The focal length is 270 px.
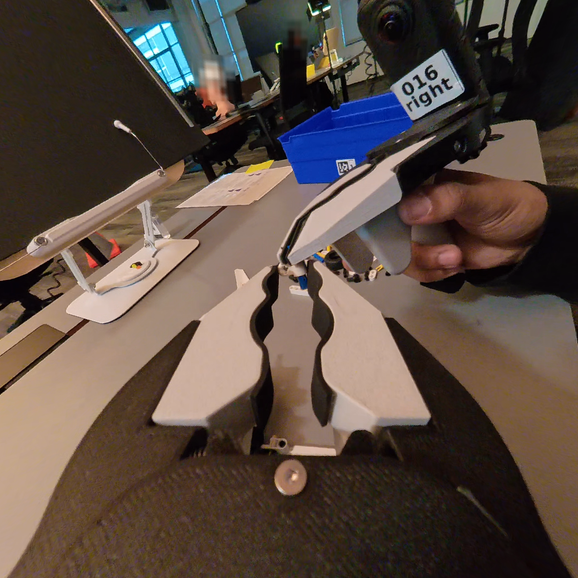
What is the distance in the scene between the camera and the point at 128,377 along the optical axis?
12.54 inches

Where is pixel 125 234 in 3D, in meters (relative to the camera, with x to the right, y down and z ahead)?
(-1.869, -0.631, 3.159)

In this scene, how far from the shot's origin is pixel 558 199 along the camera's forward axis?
17.3 cm

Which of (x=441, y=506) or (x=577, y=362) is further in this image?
(x=577, y=362)

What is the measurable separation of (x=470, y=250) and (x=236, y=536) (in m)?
0.22

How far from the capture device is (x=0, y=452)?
0.29 m

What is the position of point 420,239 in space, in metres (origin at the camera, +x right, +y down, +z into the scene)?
(0.092, -0.035, 0.187)

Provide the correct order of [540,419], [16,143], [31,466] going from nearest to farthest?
[540,419]
[31,466]
[16,143]

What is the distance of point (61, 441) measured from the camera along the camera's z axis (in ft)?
0.91

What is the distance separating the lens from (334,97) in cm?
394.5

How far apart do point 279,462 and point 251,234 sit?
47.9cm

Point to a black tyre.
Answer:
(333, 260)

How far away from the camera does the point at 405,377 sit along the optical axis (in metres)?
0.07

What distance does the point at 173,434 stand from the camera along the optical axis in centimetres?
6.1

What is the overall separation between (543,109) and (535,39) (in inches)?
17.78

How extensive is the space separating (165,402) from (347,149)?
1.740 ft

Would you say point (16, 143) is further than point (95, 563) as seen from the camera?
Yes

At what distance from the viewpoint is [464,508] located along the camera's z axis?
0.04 meters
